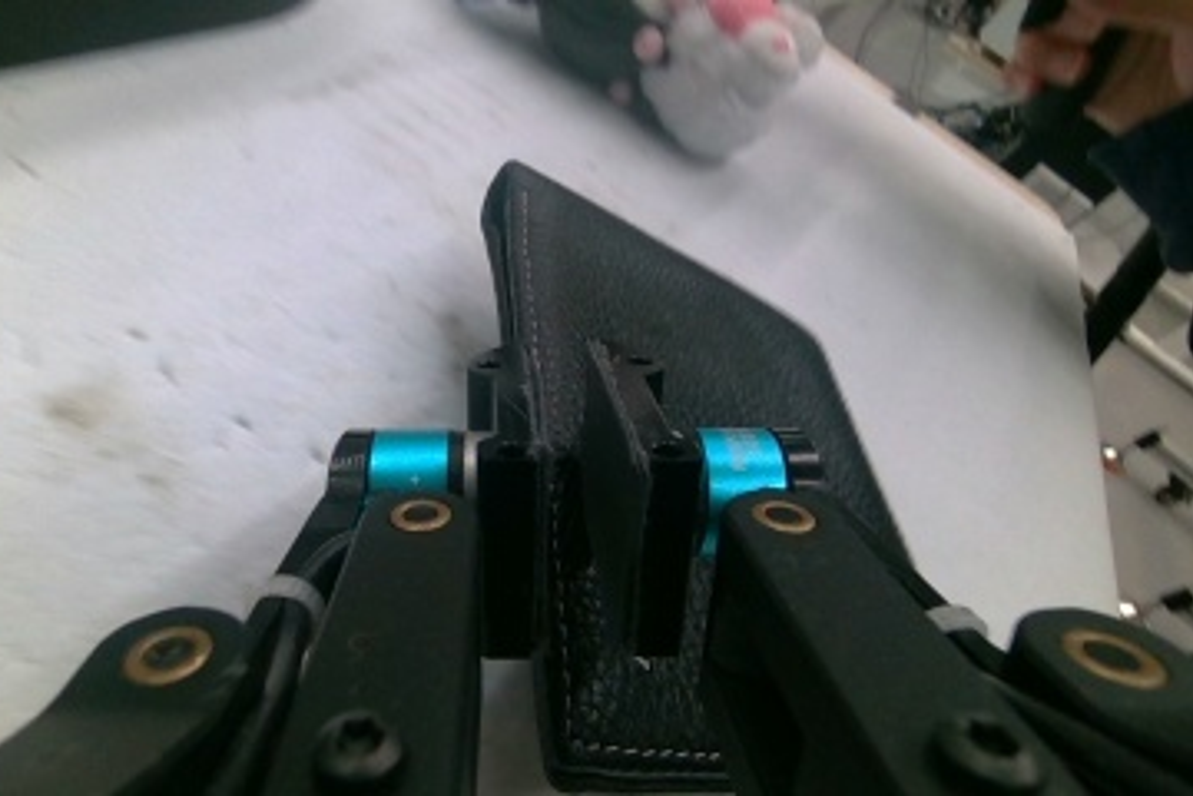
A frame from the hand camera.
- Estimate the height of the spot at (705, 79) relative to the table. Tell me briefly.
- Relative to the table, the height of the spot at (705, 79) is 2.9 cm.
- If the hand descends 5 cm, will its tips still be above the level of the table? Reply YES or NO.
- NO.
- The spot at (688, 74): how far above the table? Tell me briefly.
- Relative to the table, the height of the spot at (688, 74) is 2.7 cm.
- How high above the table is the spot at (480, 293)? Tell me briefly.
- Relative to the table, the height of the spot at (480, 293) is 0.0 cm.
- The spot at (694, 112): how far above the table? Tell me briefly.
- The spot at (694, 112) is 1.7 cm above the table.
